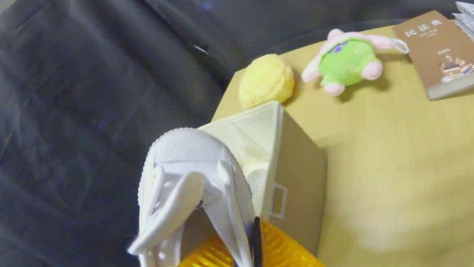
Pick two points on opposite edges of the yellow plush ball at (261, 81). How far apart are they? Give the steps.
True size ~ 14.7 cm
Edges: (237, 85), (294, 76)
Apparent size = sqrt((294 - 237)**2 + (85 - 76)**2) = 58 px
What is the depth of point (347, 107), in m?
0.40
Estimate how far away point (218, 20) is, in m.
0.74
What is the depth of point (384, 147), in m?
0.31
